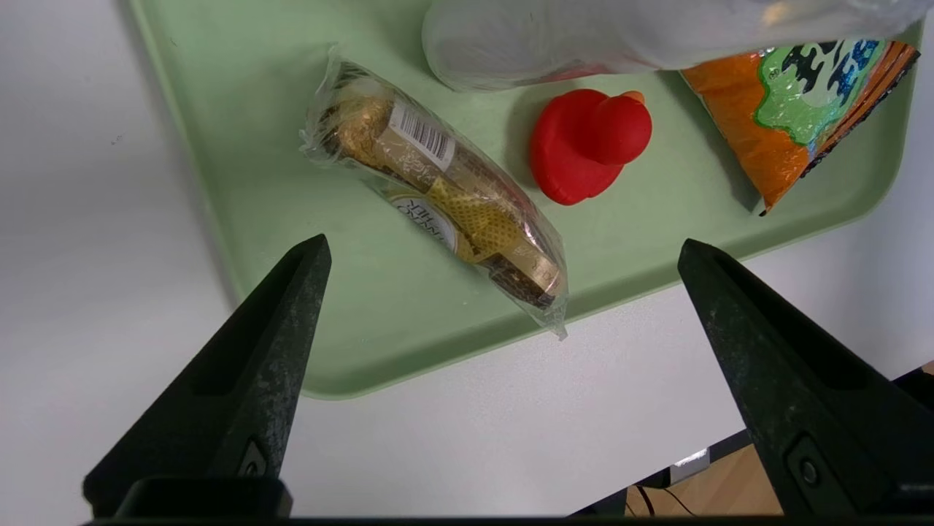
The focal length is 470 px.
In the frame, the green tray at x=417, y=313 relative to the red duck toy is on the left.
Along the image's vertical axis, the green tray at x=417, y=313 is displaced from the red duck toy in this direction: down.
